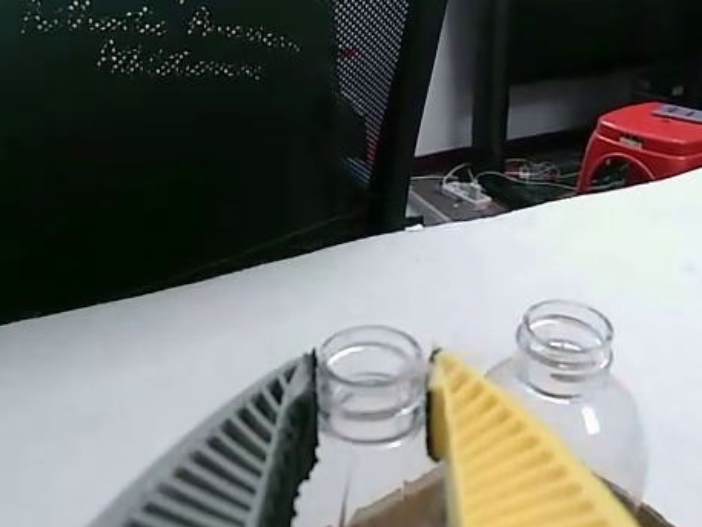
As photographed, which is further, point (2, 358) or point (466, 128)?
point (466, 128)

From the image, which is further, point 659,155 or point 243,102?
point 659,155

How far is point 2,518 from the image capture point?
249 millimetres

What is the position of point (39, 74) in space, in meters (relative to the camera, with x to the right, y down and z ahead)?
(-0.178, -0.109, 0.406)

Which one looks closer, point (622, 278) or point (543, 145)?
point (622, 278)

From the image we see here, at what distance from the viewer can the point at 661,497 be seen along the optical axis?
0.233m

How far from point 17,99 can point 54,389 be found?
0.197 m

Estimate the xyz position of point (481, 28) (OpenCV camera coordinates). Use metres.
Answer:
(0.361, -0.650, 1.876)

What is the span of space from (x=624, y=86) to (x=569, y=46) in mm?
272

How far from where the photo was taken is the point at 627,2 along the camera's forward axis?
1838 millimetres

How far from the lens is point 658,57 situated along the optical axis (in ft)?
6.388

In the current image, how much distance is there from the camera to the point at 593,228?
0.391m

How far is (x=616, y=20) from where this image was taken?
1.857 meters

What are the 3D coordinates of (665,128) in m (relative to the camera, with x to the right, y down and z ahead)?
(0.635, -0.272, 1.358)

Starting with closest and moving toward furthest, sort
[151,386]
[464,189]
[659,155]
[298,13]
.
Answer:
[151,386]
[298,13]
[659,155]
[464,189]

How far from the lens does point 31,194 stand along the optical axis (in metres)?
0.451

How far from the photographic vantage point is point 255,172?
494mm

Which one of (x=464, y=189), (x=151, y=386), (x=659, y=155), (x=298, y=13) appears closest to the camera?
(x=151, y=386)

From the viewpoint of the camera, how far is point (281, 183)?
506 mm

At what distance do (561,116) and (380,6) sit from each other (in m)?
1.690

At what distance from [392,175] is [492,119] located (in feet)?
4.783

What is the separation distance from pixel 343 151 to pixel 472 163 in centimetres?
155.3

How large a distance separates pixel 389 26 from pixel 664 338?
26.2 centimetres
